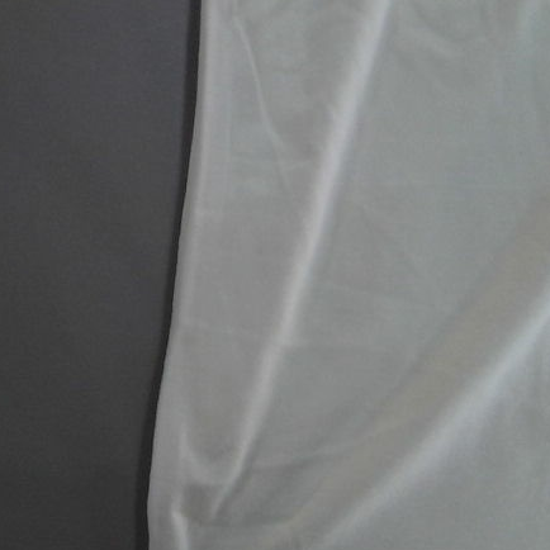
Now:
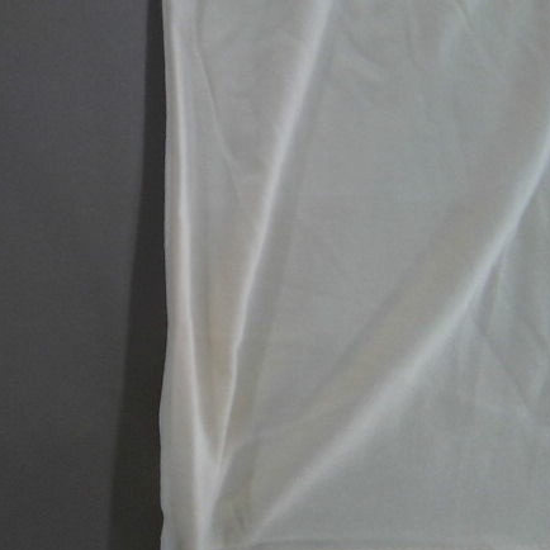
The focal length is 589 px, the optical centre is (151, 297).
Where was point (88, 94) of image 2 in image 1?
[127, 76]
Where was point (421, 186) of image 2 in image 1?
[499, 174]
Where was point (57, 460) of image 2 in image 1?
[96, 480]
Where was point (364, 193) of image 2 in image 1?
[435, 182]
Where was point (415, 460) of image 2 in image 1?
[494, 482]
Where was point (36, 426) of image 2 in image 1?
[72, 442]
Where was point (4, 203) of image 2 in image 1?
[36, 197]
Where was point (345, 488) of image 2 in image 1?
[416, 513]
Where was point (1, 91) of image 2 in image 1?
[33, 74]
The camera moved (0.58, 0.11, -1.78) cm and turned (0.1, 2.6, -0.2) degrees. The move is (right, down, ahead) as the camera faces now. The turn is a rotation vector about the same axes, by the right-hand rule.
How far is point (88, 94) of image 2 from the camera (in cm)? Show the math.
In image 1: (127, 76)
Lens distortion: small
Without the rotation = (127, 76) rotated by (-0.1, -2.6, 0.2) degrees = (101, 76)
Shift in y = 76 - 94 = -18 px
Pixels from centre = 76 - 297 = -221 px
Depth = (focal length * move down - pixels from centre * move ahead) / shift = (589 * 0.11 - (-221) * (-1.78)) / (-18) = (64.79 - 393.38) / (-18) = -328.59 / (-18) = 18.3 cm
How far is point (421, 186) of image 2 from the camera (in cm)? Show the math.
In image 1: (499, 174)
Lens distortion: small
Without the rotation = (499, 174) rotated by (-0.1, -2.6, 0.2) degrees = (464, 179)
Shift in x = 464 - 421 = 43 px
Pixels from centre = 464 - 151 = 313 px
Depth = (focal length * move right - pixels from centre * move ahead) / shift = (589 * 0.58 - 313 * (-1.78)) / 43 = (341.62 - (-557.14)) / 43 = 898.76 / 43 = 20.9 cm
